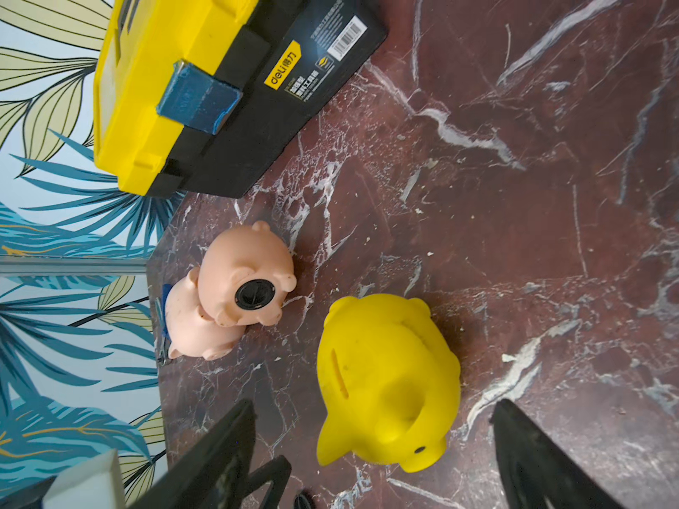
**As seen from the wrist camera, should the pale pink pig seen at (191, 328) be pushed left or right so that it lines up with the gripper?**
right

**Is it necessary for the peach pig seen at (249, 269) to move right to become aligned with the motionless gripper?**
yep

